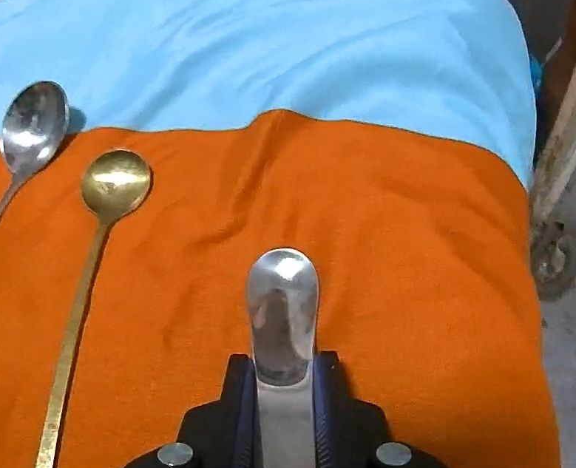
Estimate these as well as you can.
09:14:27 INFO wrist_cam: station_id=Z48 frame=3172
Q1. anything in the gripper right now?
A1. Yes, a flat, shiny silver metal piece with a rounded end is between the fingers.

Q2. State how much farther from the camera the silver spoon at pixel <32, 129> is than the point at <346, 297>. [centimetres] Answer in JSON.
A2. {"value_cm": 4.2}

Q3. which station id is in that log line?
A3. Z48

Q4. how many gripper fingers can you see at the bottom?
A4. two

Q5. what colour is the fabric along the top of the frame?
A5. light blue

